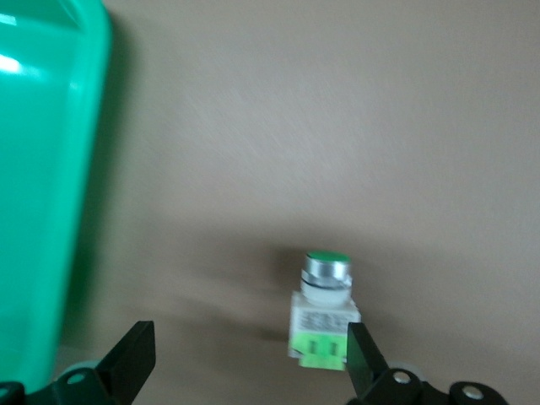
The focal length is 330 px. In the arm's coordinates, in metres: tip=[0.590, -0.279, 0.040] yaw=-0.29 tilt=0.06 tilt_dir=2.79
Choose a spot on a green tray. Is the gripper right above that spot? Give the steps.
Green tray: at (42, 169)
Going straight down, the gripper lands at: (261, 295)
Gap right in the picture ≈ -0.141 m
Gap up in the picture ≈ 0.084 m
Picture right, in the arm's axes = (cos(yaw), sin(yaw)) = (cos(-0.29), sin(-0.29)) = (0.958, -0.286)
Picture up, in the arm's axes = (-sin(yaw), cos(yaw)) = (0.286, 0.958)
Move = gap right × picture right + gap up × picture up = -0.141 × (0.958, -0.286) + 0.084 × (0.286, 0.958) = (-0.111, 0.121) m
New position = tip + move = (0.590, -0.279) + (-0.111, 0.121) = (0.479, -0.158) m
Length of the move = √((-0.111)² + 0.121²) = 0.164 m
Lined up (within 0.02 m)? 0.164 ≥ 0.02, so no
